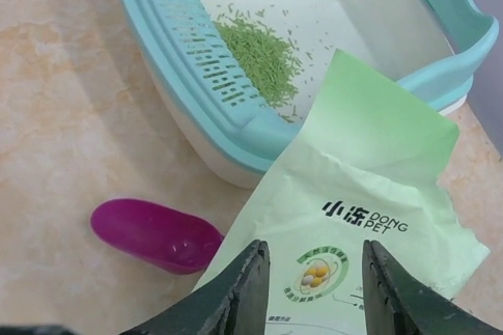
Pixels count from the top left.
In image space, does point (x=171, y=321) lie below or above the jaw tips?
below
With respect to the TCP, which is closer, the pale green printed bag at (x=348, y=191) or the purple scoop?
pale green printed bag
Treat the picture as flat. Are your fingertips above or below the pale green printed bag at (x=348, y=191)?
below
